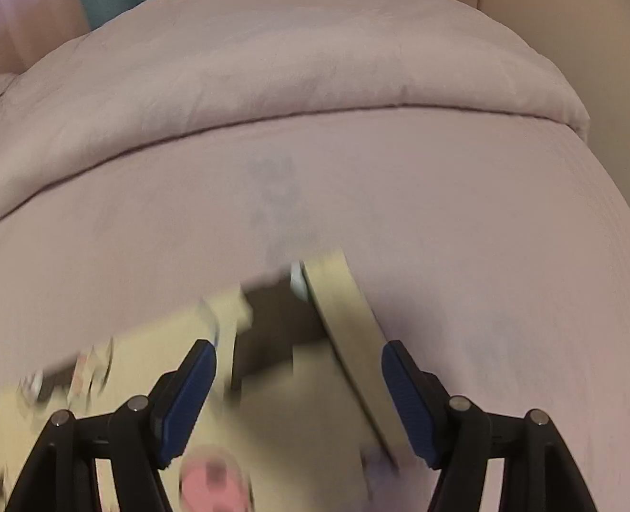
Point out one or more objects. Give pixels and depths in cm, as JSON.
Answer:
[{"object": "rolled pink duvet", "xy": [277, 67], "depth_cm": 25.1}, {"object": "pants", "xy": [263, 416], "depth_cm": 15.2}]

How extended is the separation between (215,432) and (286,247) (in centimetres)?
13.5

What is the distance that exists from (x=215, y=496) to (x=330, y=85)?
1.171ft

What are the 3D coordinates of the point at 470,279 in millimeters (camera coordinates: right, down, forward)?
(112, 16, 190)

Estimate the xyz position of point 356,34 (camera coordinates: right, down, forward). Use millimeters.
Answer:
(47, -242, 251)

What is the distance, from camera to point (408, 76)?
26.2 cm

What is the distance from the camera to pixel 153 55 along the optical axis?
0.279 m

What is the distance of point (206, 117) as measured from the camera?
27.0 cm

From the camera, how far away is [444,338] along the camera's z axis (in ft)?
0.560

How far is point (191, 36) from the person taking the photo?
0.946ft

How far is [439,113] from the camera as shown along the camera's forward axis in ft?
0.950

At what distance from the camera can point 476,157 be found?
0.253 m

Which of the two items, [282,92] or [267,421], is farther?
[282,92]

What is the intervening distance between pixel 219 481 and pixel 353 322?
132mm

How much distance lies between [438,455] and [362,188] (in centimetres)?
20.6

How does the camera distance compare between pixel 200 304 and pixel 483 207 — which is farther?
pixel 483 207

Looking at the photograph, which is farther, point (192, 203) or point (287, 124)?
point (287, 124)

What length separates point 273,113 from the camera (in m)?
0.280
